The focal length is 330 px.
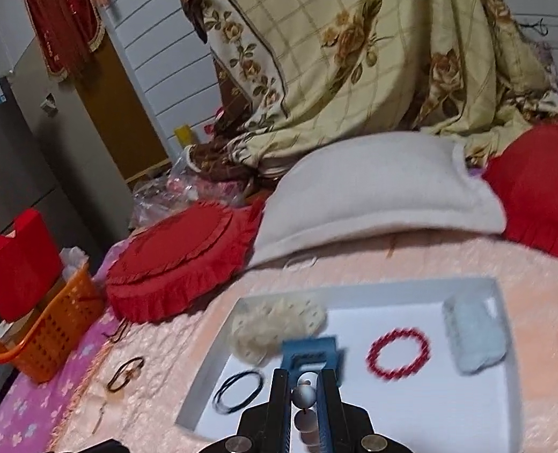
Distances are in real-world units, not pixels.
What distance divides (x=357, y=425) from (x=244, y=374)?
1.037 ft

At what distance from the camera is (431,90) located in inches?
31.75

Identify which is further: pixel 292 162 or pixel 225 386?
pixel 292 162

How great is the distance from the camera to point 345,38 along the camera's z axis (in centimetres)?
82.8

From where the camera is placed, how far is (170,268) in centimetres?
53.1

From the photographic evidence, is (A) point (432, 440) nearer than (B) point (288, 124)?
Yes

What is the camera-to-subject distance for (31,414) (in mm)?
462

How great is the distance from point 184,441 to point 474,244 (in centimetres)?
44.6

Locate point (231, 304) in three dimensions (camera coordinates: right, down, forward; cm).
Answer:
(-7.2, 11.6, 48.5)

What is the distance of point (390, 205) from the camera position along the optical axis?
442 millimetres

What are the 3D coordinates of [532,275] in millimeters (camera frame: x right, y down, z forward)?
(309, 43, 316)

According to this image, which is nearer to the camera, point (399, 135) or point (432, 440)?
point (432, 440)

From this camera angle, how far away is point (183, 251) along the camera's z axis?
0.55 metres

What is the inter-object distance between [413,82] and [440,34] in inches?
6.87

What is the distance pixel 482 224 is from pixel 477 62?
642 mm

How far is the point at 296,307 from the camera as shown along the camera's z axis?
0.40 meters

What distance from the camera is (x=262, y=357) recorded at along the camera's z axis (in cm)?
36.3
